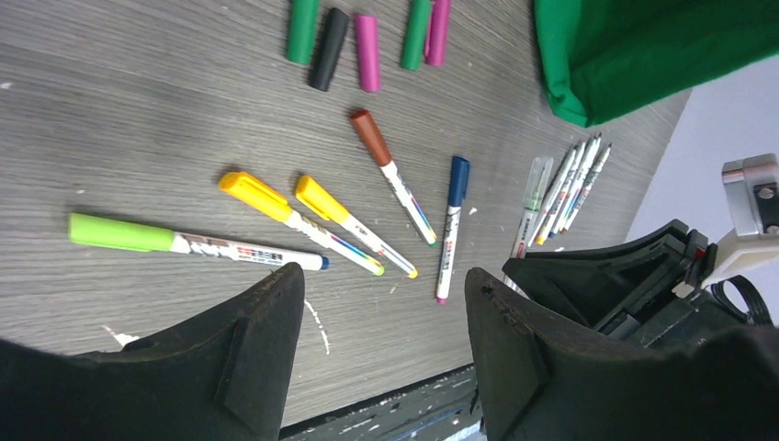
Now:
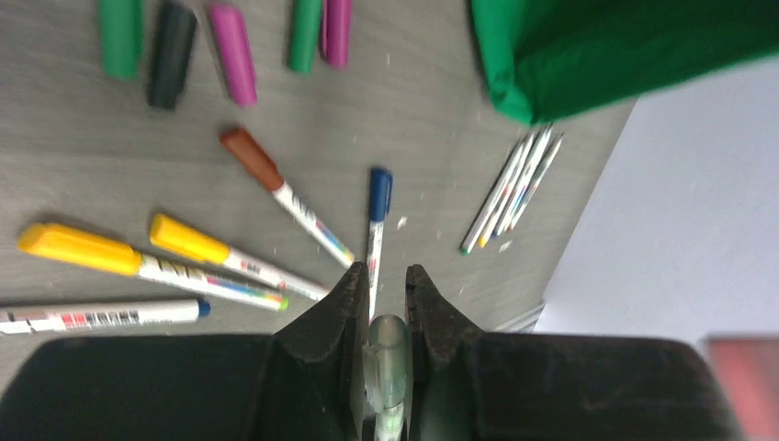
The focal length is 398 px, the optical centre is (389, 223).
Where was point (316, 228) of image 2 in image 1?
[410, 205]
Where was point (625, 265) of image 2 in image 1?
hidden
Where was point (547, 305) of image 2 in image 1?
hidden
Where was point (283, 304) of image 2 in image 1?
[380, 270]
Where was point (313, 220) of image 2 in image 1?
[409, 197]
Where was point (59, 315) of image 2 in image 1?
[235, 247]
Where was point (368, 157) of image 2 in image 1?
[451, 147]
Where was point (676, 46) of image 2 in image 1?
[720, 43]
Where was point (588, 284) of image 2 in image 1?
hidden
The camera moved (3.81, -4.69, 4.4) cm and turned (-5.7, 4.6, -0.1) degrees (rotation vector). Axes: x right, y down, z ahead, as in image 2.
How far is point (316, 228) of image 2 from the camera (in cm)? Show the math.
In image 1: (410, 205)
Lens distortion: small
Without the rotation = (410, 205) rotated by (5.7, -4.6, 0.1) degrees = (378, 165)
Shift in y = 165 - 228 = -63 px
Pixels from centre = 165 - 223 = -58 px
Depth = (focal length * move down - pixels from centre * move ahead) / shift = (398 * (-4.69) - (-58) * 4.4) / (-63) = (-1866.62 - (-255.2)) / (-63) = -1611.42 / (-63) = 25.6 cm
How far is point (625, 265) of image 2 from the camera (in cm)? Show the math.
In image 1: hidden, so can't triangulate
Estimated depth ~ 69.4 cm
